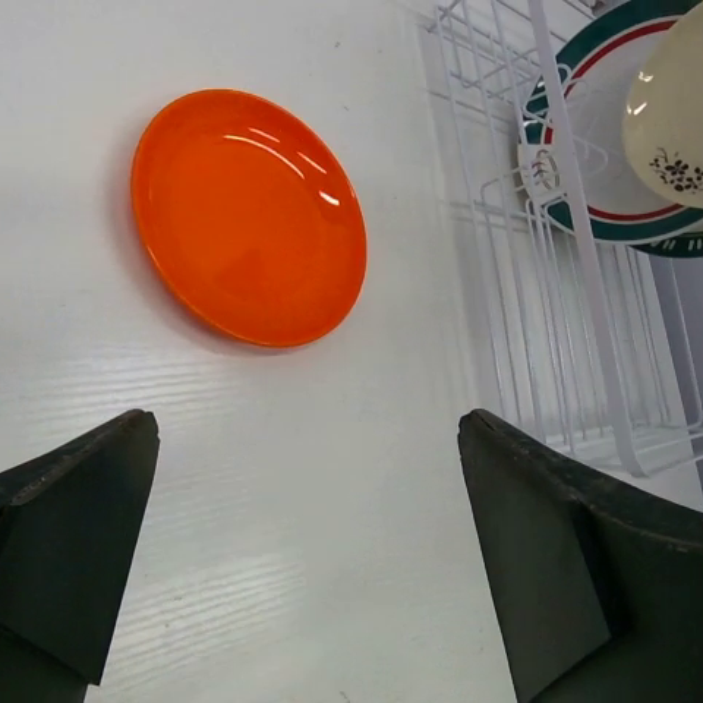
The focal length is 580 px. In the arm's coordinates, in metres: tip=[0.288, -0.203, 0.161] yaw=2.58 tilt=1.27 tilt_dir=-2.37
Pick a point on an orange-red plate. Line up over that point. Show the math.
Orange-red plate: pixel (246, 205)
Spot straight below the gripper: (125, 472)
Gap right in the picture ≈ 0.050 m
Gap up in the picture ≈ 0.152 m
Picture right, in the arm's axes = (cos(yaw), sin(yaw)) = (cos(2.58), sin(2.58)) = (-0.846, 0.533)
Picture up, in the arm's axes = (-sin(yaw), cos(yaw)) = (-0.533, -0.846)
Move = gap right × picture right + gap up × picture up = 0.050 × (-0.846, 0.533) + 0.152 × (-0.533, -0.846) = (-0.123, -0.102) m
New position = tip + move = (0.288, -0.203) + (-0.123, -0.102) = (0.165, -0.305) m
Distance to move = √((-0.123)² + (-0.102)²) = 0.160 m
Lined up to begin with (within 0.02 m)? 0.160 ≥ 0.02, so no
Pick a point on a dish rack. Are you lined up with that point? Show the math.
Dish rack: pixel (605, 359)
Spot straight below the gripper: (125, 472)
Gap right in the picture ≈ 0.249 m
Gap up in the picture ≈ 0.073 m
Picture right, in the arm's axes = (cos(yaw), sin(yaw)) = (cos(2.58), sin(2.58)) = (-0.846, 0.533)
Picture up, in the arm's axes = (-sin(yaw), cos(yaw)) = (-0.533, -0.846)
Move = gap right × picture right + gap up × picture up = 0.249 × (-0.846, 0.533) + 0.073 × (-0.533, -0.846) = (-0.250, 0.071) m
New position = tip + move = (0.288, -0.203) + (-0.250, 0.071) = (0.038, -0.132) m
Distance to move = √((-0.250)² + 0.071²) = 0.260 m
Lined up (within 0.02 m)? 0.260 ≥ 0.02, so no
